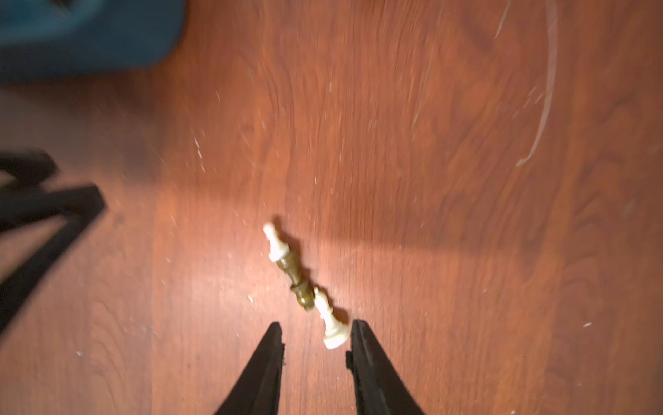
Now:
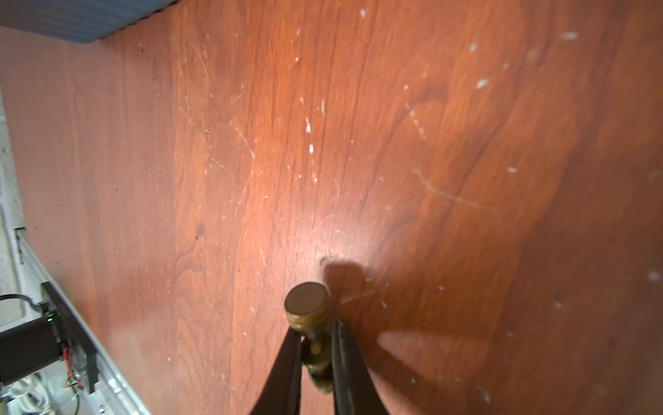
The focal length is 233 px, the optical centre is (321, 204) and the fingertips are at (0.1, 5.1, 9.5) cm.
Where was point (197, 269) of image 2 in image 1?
[116, 251]
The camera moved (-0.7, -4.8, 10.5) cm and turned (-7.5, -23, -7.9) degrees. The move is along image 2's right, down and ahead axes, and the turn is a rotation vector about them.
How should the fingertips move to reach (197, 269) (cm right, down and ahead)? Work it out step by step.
Same point in image 1: (116, 251)
Lens distortion: small
Without the rotation = (116, 251) rotated by (7.5, 23, 7.9) degrees = (243, 196)
Shift in y = 196 - 269 = -73 px
Pixels from centre = 196 - 204 = -8 px
Depth = (focal length * move down - pixels from centre * move ahead) / shift = (233 * (-4.8) - (-8) * 10.5) / (-73) = (-1118.4 - (-84)) / (-73) = -1034.4 / (-73) = 14.2 cm
Right of the camera ~ -7.6 cm
Down from the camera ~ 3.7 cm
From the fingertips = (right, down, depth) - fingertips = (-7.6, 3.7, 14.2) - (0.1, 5.1, 9.5) = (-7.7, -1.4, 4.7) cm
Would the fingertips close on that exact spot? no
